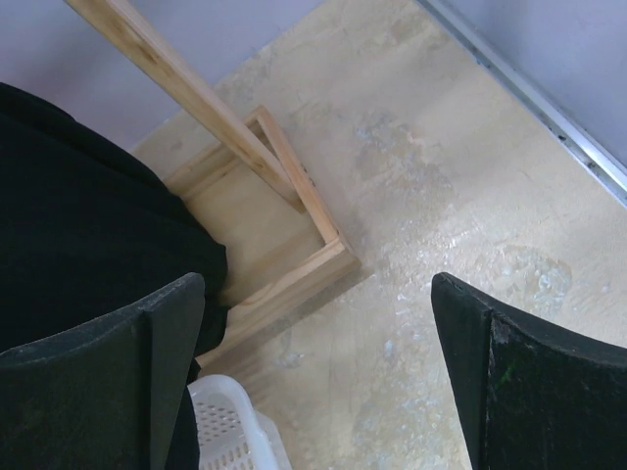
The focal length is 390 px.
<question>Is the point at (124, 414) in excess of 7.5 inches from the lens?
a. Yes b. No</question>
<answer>b</answer>
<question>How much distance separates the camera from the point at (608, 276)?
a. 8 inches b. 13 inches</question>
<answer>b</answer>
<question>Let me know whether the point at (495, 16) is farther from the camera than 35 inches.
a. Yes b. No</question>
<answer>b</answer>
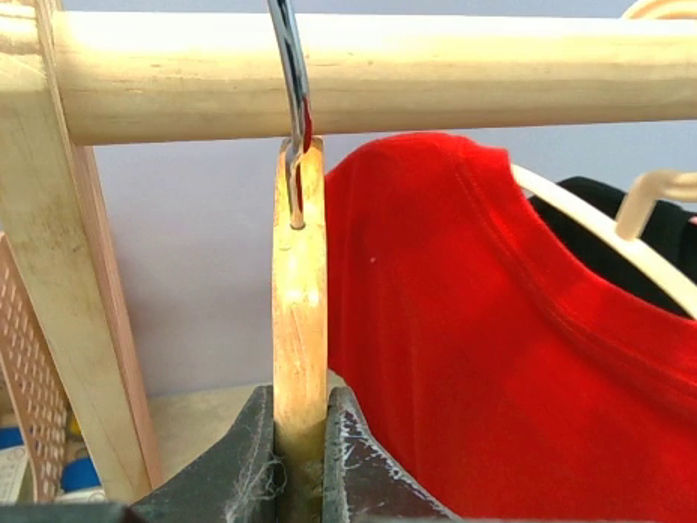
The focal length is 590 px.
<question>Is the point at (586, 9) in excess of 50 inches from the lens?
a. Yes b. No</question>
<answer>b</answer>
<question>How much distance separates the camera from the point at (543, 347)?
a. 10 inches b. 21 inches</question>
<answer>a</answer>
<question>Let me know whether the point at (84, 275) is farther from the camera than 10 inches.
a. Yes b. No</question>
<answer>b</answer>
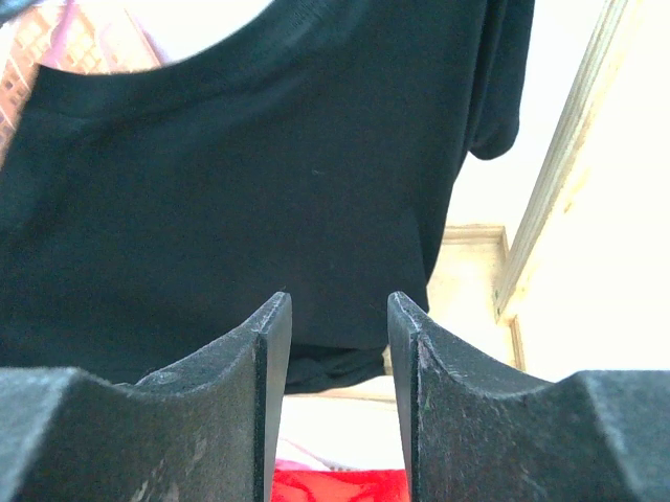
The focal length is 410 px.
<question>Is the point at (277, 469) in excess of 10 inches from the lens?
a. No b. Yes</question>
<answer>b</answer>
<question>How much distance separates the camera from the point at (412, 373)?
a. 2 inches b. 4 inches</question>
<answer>b</answer>
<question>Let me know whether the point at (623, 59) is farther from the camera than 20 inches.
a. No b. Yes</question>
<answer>a</answer>
